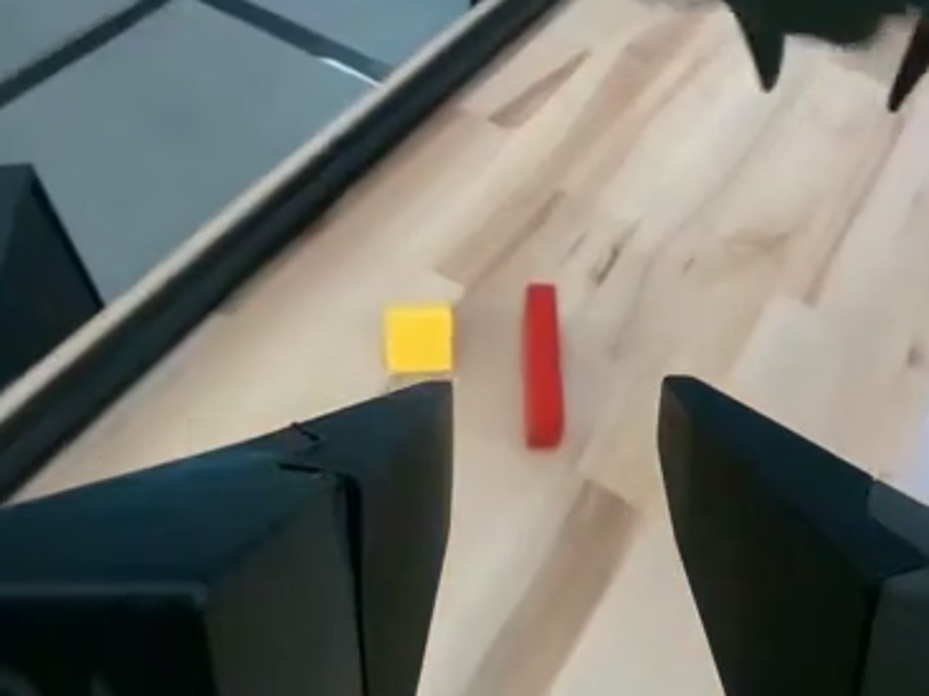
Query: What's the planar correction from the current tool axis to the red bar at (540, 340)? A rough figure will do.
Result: right: 2 cm, down: 10 cm
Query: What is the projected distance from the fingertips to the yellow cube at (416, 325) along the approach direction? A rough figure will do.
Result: approximately 26 cm
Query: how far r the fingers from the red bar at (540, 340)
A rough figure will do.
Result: approximately 27 cm
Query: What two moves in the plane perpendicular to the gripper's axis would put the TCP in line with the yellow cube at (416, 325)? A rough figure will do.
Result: left: 4 cm, down: 10 cm
